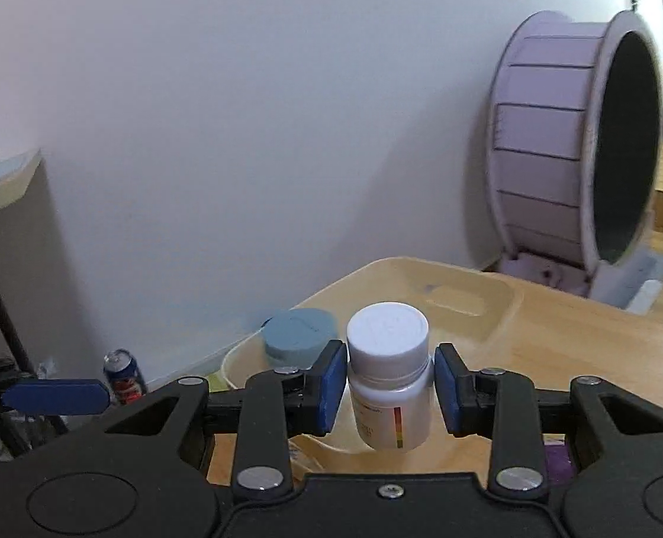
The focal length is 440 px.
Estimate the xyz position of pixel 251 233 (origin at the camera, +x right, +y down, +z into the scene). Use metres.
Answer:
(-0.161, -0.071, 0.878)

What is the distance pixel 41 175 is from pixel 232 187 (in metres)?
0.368

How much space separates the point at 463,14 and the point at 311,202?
26.41 inches

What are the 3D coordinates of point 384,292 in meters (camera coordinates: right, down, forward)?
(0.046, 0.021, 0.384)

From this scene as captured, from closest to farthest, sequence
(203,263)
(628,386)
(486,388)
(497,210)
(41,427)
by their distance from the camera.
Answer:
(486,388) < (628,386) < (41,427) < (203,263) < (497,210)

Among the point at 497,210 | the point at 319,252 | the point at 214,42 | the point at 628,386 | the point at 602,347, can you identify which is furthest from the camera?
the point at 497,210

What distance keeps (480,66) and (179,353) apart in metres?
1.071

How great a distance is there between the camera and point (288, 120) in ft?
2.776

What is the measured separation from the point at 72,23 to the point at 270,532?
0.779m

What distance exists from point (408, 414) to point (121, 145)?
28.32 inches

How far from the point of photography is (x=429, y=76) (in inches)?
39.82

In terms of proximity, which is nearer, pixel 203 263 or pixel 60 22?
pixel 60 22

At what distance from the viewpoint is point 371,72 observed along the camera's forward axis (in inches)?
36.08

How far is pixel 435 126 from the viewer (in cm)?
107.6

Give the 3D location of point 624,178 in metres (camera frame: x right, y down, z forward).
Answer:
(1.068, -0.327, 1.342)

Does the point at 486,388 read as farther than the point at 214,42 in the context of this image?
No

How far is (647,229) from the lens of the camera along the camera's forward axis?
1.284m

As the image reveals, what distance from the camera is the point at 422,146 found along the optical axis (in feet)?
3.516

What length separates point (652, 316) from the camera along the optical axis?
1.098 metres

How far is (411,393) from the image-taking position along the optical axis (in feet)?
0.397

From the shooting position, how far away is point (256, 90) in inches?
30.92
